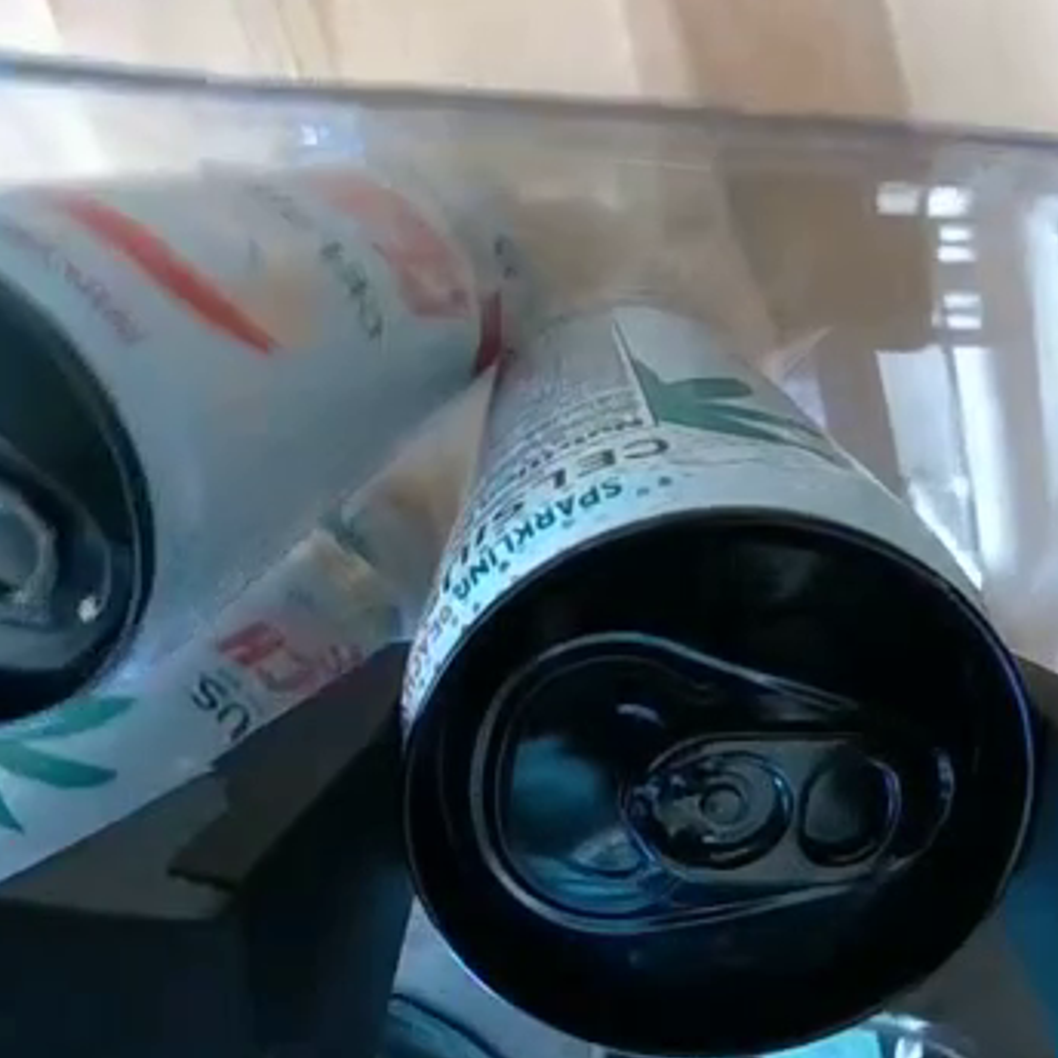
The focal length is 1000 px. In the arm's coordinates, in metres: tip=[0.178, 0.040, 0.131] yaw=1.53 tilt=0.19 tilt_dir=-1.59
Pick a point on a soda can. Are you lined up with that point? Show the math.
Soda can: pixel (711, 699)
Going straight down, the gripper lands at: (711, 694)
Offset right in the picture ≈ 0.002 m
Offset up in the picture ≈ 0.014 m
Picture right, in the arm's axes = (cos(yaw), sin(yaw)) = (cos(1.53), sin(1.53)) = (0.041, 0.999)
Picture up, in the arm's axes = (-sin(yaw), cos(yaw)) = (-0.999, 0.041)
Move = offset right × picture right + offset up × picture up = 0.002 × (0.041, 0.999) + 0.014 × (-0.999, 0.041) = (-0.014, 0.003) m
New position = tip + move = (0.178, 0.040) + (-0.014, 0.003) = (0.164, 0.043) m
Length of the move = √((-0.014)² + 0.003²) = 0.014 m
Lined up (within 0.02 m)? 0.014 < 0.02, so yes
